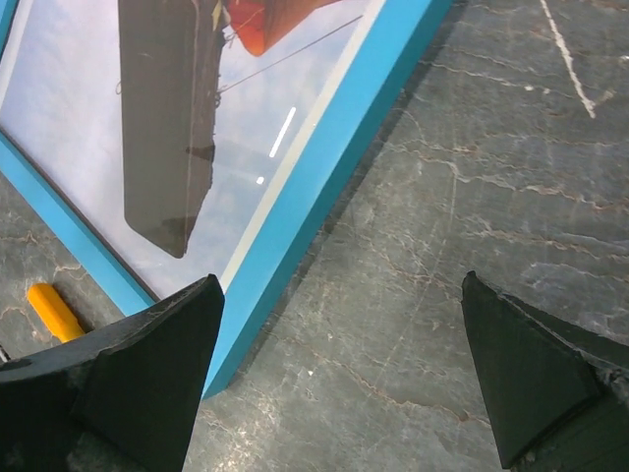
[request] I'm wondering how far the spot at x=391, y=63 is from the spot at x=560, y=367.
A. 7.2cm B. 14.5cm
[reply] B.
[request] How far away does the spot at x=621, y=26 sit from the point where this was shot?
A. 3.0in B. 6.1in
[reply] B.
